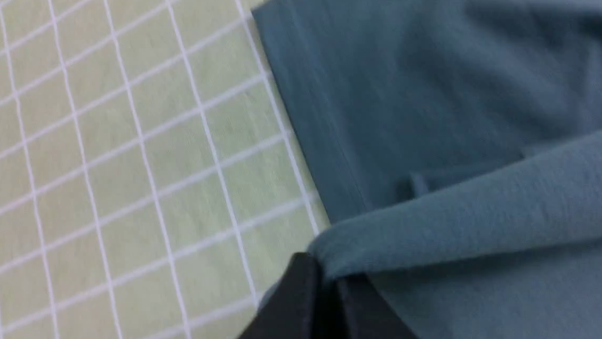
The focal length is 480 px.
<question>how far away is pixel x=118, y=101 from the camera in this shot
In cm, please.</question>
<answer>32.9 cm, roughly.</answer>
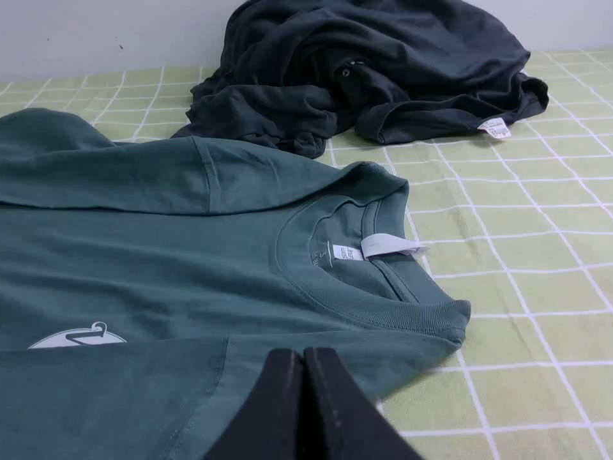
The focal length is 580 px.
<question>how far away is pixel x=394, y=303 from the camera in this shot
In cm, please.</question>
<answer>35.3 cm, roughly.</answer>
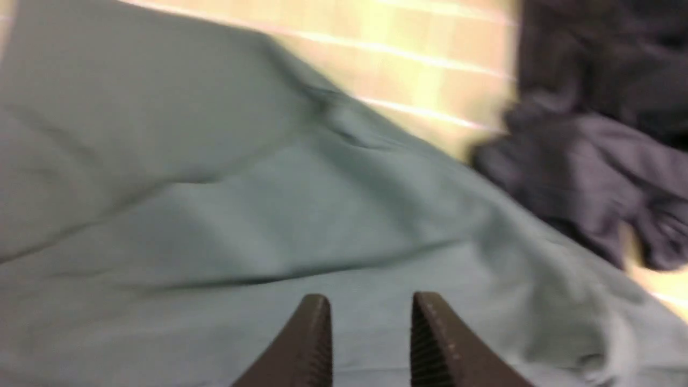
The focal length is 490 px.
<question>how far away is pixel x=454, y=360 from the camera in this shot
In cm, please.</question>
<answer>8.3 cm, roughly.</answer>
